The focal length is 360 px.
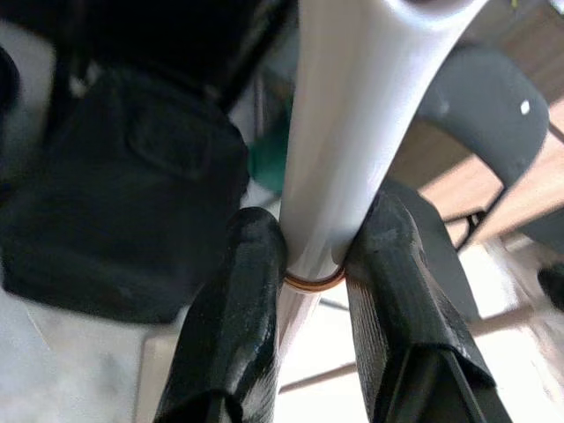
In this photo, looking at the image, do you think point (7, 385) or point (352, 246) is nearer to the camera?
point (352, 246)

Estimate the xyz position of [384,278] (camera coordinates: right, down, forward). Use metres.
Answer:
(0.019, 0.014, 0.067)

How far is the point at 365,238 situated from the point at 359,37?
0.043 m

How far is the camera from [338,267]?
0.320 feet

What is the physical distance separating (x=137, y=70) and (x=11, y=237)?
0.487 meters

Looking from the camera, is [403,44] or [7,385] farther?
[7,385]

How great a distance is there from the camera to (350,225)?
83 mm

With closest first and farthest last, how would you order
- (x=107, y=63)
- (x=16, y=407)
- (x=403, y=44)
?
(x=403, y=44) < (x=16, y=407) < (x=107, y=63)

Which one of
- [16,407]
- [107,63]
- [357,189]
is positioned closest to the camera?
[357,189]

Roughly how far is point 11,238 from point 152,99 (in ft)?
1.416

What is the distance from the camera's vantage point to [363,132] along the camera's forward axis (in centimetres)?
6.4

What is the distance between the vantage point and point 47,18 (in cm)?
86.2

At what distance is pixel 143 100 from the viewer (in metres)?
0.784

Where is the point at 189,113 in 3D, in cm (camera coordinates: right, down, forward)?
(-22.1, -22.0, 83.2)

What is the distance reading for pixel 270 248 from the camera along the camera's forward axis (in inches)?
3.17

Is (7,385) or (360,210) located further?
(7,385)

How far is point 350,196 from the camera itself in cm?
7.6

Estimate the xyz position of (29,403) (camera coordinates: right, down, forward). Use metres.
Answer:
(-0.436, 0.338, 0.601)

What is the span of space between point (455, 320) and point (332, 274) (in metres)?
0.041

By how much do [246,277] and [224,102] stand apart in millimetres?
927

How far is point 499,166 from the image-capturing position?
0.870 metres

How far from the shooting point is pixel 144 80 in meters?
0.806

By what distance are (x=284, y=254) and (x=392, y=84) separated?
0.159ft
